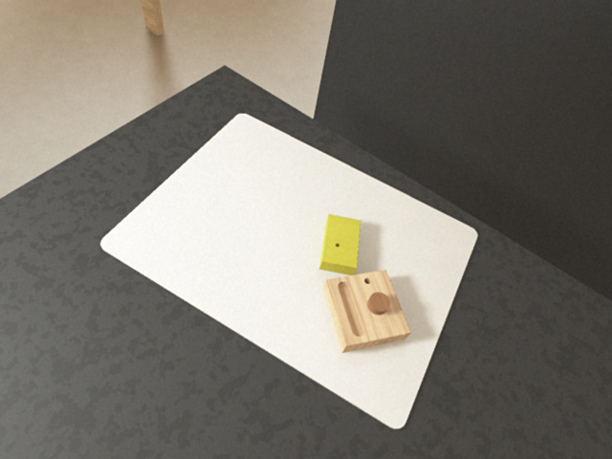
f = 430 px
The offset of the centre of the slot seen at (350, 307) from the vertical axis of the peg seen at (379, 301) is 3 centimeters.
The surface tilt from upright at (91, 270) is 90 degrees.
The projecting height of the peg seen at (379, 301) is 1 centimeter.
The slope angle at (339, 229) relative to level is 0 degrees.
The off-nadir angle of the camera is 35 degrees.
